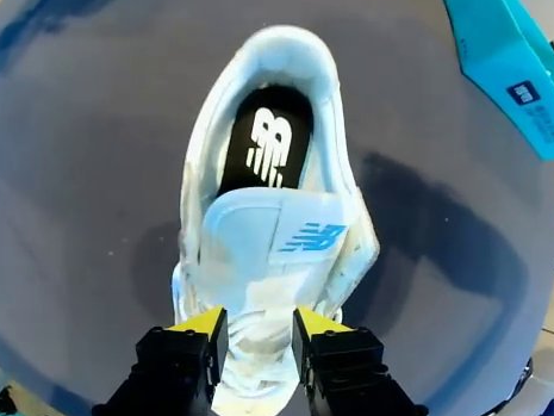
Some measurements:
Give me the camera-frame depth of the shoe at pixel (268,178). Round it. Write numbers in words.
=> seventeen centimetres
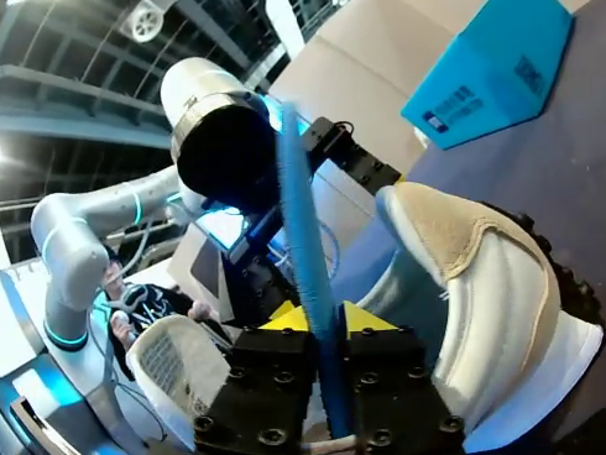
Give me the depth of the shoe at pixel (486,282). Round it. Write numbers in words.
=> eight centimetres
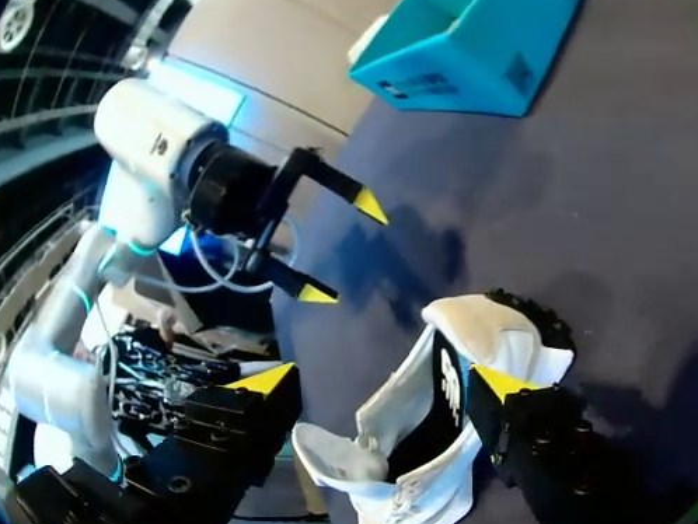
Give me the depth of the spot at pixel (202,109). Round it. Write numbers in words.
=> one hundred forty centimetres
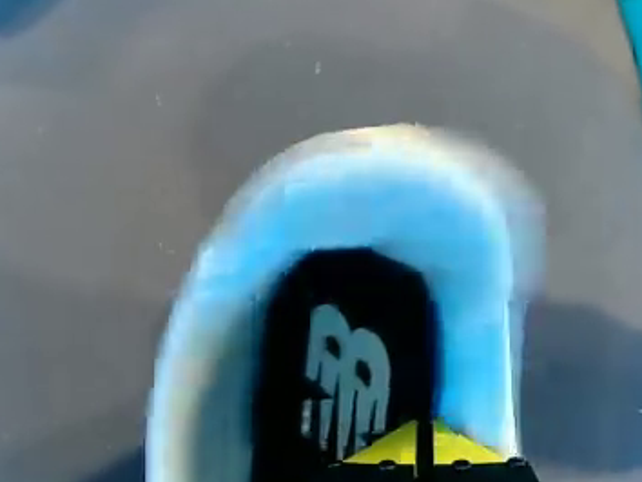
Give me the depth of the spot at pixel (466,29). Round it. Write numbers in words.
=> twenty-three centimetres
